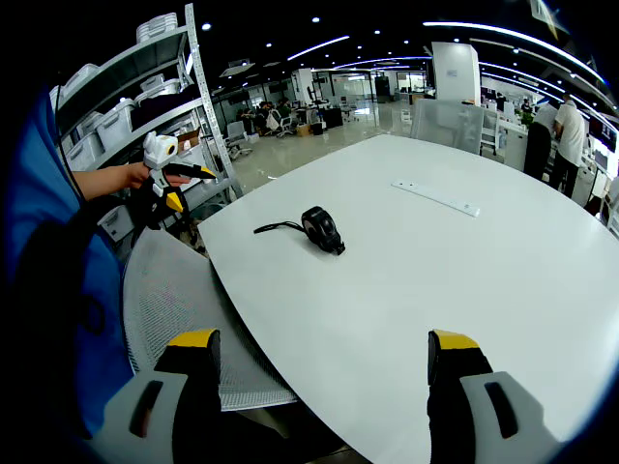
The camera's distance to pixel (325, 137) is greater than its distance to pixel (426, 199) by 344.5 centimeters.
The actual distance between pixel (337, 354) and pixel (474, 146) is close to 114.5 centimeters.
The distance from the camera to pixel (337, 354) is 27.8 centimeters.
